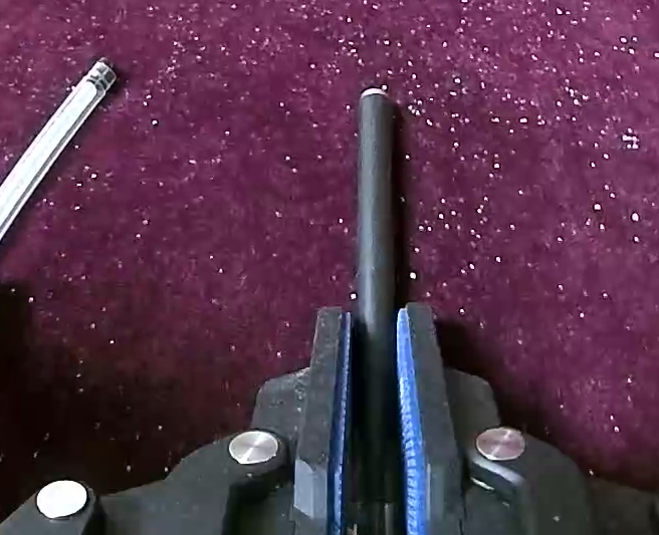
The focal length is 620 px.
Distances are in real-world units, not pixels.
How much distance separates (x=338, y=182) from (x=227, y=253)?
33 millimetres

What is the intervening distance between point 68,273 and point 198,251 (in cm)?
3.8

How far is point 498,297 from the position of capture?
0.133 meters

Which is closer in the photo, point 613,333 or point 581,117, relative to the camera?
point 613,333

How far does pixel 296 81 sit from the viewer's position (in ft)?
0.556

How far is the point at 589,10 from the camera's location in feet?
0.532

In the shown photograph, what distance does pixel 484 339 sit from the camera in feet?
0.424

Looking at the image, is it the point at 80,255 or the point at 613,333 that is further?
the point at 80,255

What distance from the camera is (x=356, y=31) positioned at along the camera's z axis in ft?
0.572

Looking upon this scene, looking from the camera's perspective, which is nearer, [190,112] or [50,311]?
[50,311]

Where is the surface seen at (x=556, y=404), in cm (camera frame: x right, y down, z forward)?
(4.6, 2.9, 12.0)

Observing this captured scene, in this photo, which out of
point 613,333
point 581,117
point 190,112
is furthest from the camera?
point 190,112

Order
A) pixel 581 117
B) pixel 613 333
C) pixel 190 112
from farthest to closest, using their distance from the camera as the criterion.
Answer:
pixel 190 112 > pixel 581 117 > pixel 613 333

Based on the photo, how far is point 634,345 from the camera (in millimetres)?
121

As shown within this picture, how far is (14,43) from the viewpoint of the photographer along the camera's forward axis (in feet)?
0.682

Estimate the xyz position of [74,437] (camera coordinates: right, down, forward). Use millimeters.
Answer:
(-61, 42, 136)

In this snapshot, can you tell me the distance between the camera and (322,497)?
0.071 metres

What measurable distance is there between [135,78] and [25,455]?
0.118 metres

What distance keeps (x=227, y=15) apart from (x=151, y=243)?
8.4cm

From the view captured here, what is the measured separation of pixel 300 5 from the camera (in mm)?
184

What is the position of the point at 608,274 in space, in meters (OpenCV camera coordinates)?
(0.062, 0.003, 0.129)
